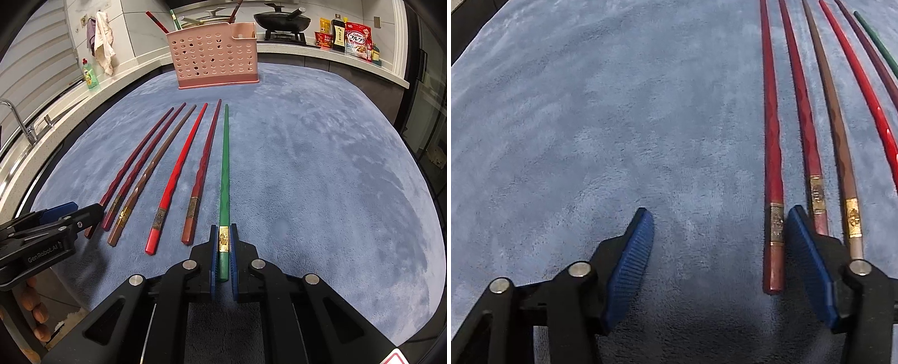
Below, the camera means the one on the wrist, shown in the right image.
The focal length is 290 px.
Work out how much farther the point at (579,86) lies from the camera than the point at (538,161) does. A rough figure will do.
Answer: 1 inch
Tell me if the blue mat at (574,111) is nearer to the camera than 8.5 inches.
(A) No (B) Yes
Answer: (B)
How far does the camera sit from the point at (779,225)?
(A) 12 inches (B) 3 inches (C) 5 inches (D) 8 inches
Answer: (C)
